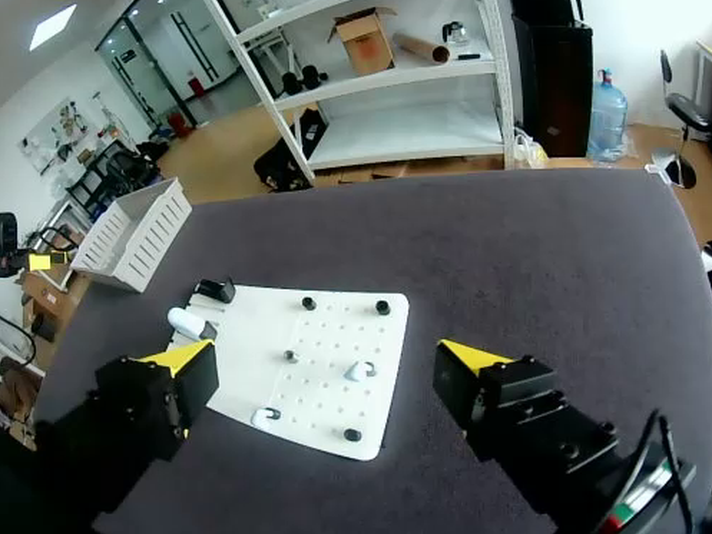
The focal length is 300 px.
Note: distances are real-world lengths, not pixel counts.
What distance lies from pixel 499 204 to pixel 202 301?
0.40 metres

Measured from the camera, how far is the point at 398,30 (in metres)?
1.24

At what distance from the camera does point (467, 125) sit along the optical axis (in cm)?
140.7

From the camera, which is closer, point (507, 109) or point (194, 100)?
point (507, 109)

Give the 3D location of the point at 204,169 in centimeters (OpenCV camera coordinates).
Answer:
(-147.6, -93.5, 258.1)

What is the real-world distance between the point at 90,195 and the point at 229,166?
2107mm

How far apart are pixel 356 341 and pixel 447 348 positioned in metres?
0.19

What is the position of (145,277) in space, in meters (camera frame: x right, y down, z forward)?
(-0.383, 0.027, 0.459)

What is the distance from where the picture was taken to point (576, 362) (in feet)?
0.65

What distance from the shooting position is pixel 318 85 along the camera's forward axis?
49.47 inches

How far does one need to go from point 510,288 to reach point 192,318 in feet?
1.10

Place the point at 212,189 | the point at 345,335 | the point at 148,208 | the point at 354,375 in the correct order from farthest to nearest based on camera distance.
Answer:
the point at 212,189 > the point at 148,208 > the point at 345,335 > the point at 354,375

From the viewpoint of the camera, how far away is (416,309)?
28.6cm

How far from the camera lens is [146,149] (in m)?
3.41

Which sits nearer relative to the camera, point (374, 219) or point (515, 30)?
point (374, 219)

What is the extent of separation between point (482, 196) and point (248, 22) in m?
3.40

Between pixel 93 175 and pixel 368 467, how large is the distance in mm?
4107

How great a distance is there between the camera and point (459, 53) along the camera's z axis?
103.4 cm

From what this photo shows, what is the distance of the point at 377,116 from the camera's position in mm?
1729

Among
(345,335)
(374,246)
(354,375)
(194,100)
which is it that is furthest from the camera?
(194,100)

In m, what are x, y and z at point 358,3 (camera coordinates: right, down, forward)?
(0.045, -1.369, 1.139)

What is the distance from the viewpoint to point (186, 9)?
2.23 metres
